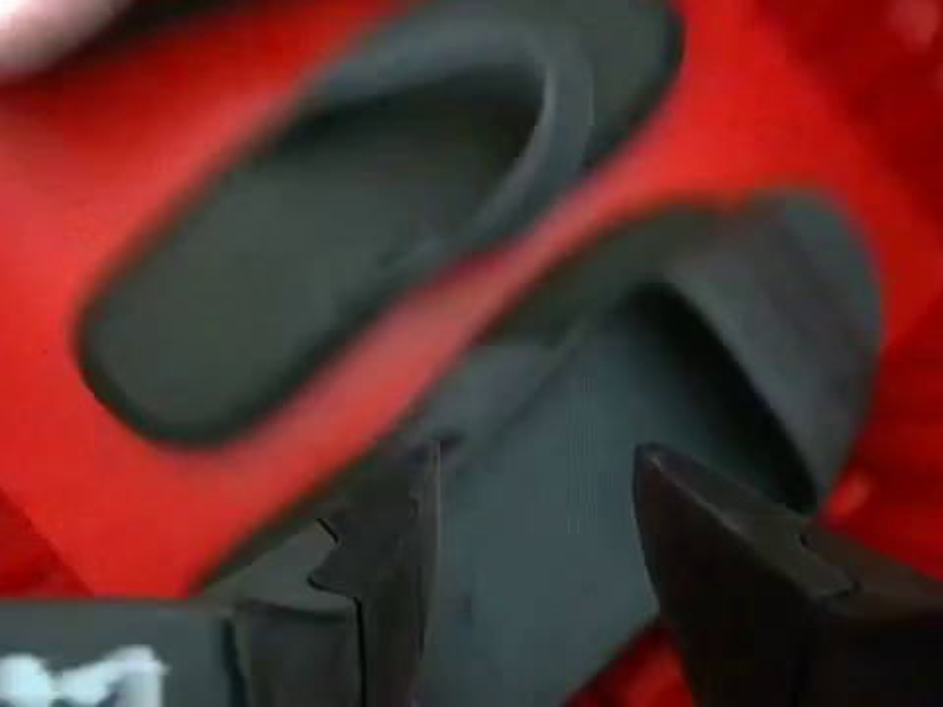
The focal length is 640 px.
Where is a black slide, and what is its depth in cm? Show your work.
Pixel: (446, 130)
Edges: (305, 97), (435, 272)
Size in pixels = sqrt((435 - 305)^2 + (272 - 97)^2) = 218 px
Actual size ≈ 9.3 cm
Depth = focal length * actual size / size in pixels = 640 * 9.3 / 218 = 27.3 cm
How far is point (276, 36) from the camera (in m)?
0.283
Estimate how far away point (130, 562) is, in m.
0.250
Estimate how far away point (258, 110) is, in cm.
27.9
